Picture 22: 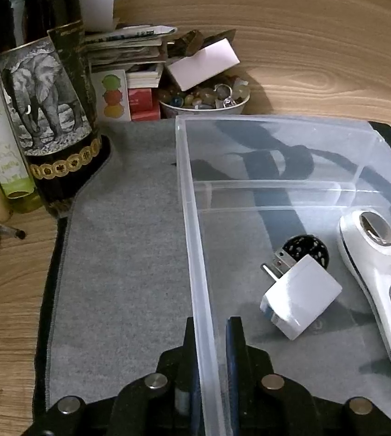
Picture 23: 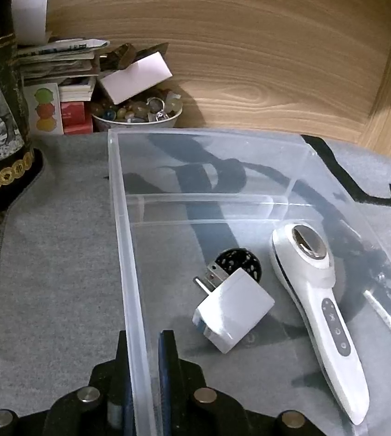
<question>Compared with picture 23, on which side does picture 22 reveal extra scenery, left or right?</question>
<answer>left</answer>
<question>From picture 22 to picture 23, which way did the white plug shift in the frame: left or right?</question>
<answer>left</answer>
